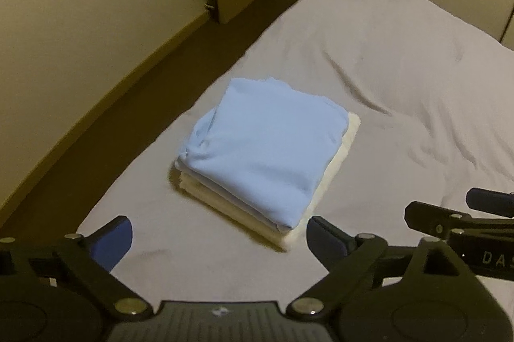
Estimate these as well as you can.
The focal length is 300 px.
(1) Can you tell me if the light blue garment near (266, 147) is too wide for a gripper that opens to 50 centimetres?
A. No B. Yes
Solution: A
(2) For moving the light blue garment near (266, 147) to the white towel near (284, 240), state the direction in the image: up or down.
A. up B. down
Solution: B
